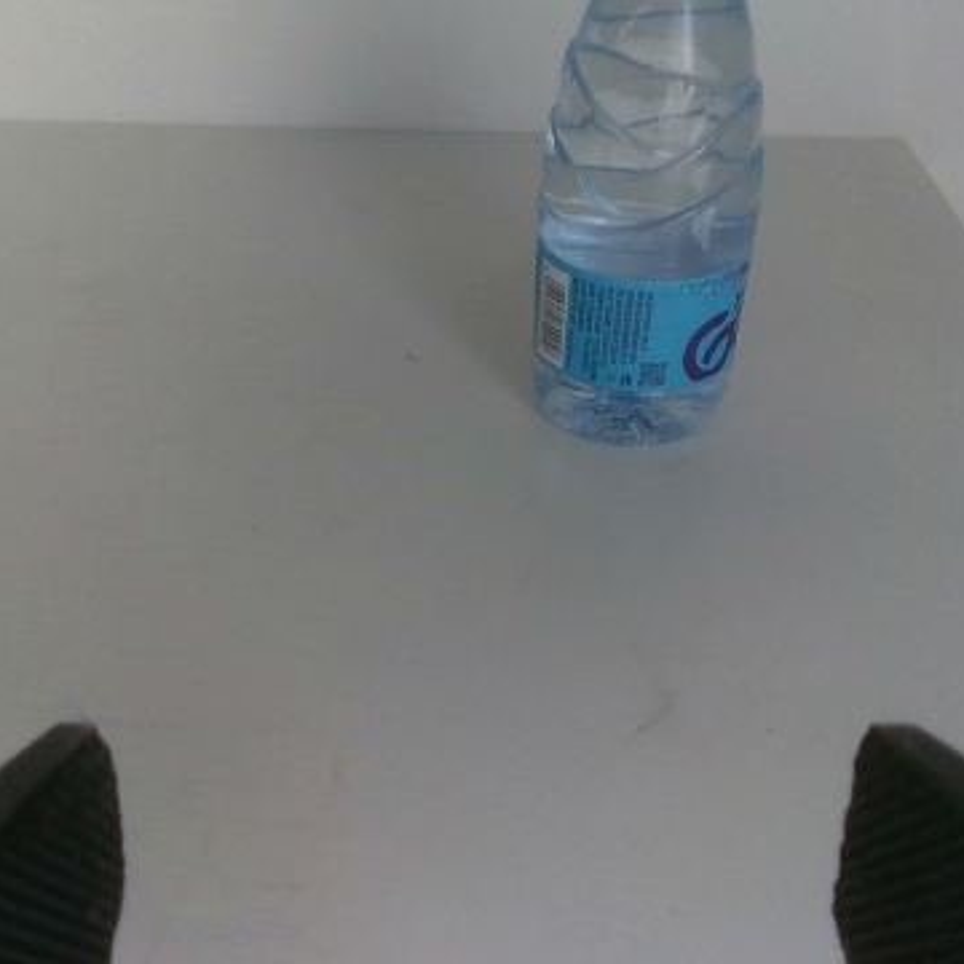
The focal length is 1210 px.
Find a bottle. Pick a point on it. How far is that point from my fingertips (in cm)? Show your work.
Where the fingertips would meet: pixel (489, 803), depth ≈ 11.9 cm
Bottle: pixel (652, 162), depth ≈ 33.3 cm
Ahead = object depth − fingertip depth = 33.3 − 11.9 = 21.4 cm
Right of the fingertips ≈ 5.7 cm
Down from the fingertips ≈ -11.9 cm
Total distance = √(ahead² + right² + down²) = √(21.4² + 5.7² + (-11.9)²) = 25.1 cm
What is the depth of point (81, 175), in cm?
57.0
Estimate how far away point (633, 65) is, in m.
0.33
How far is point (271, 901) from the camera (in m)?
0.26
